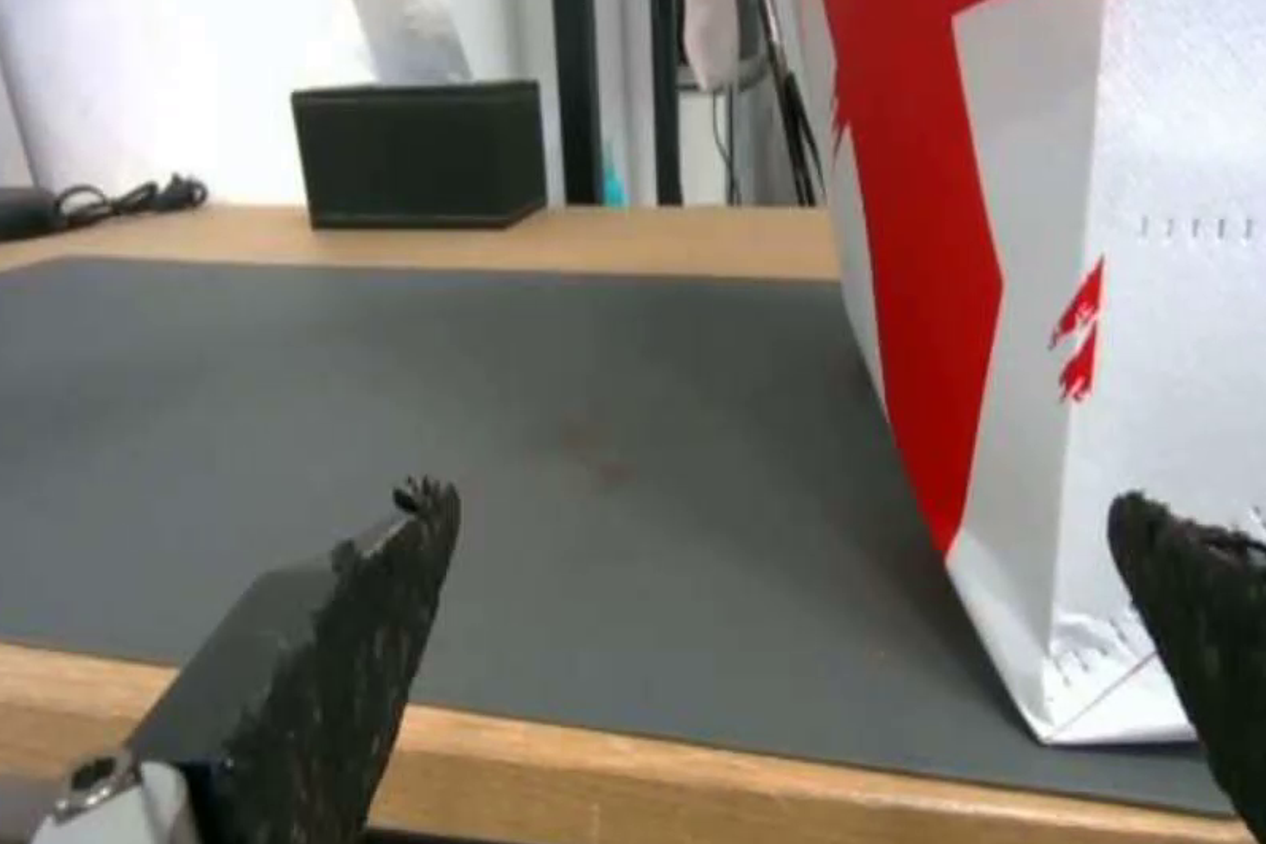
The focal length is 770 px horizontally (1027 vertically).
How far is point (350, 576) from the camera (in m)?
0.095
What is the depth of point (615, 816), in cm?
21.7
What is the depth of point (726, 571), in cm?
27.4
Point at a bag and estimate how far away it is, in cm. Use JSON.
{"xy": [1150, 188], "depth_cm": 16.2}
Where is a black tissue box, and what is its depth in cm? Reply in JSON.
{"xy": [393, 156], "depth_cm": 71.4}
